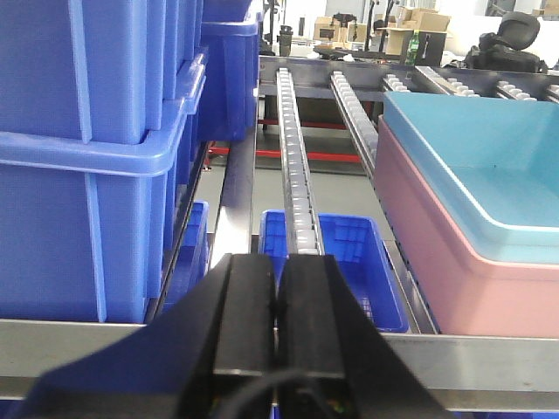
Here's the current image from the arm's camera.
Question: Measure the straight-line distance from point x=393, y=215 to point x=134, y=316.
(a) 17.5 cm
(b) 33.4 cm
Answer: (b)

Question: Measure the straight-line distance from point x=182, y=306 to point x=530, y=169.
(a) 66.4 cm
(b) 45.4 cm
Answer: (a)

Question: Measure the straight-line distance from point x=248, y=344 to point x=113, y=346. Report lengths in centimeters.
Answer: 2.5 cm.

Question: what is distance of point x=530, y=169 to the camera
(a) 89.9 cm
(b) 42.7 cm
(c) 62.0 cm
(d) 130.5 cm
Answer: (c)

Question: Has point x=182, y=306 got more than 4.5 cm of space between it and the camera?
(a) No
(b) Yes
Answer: (b)

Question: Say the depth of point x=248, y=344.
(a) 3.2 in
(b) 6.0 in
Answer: (a)

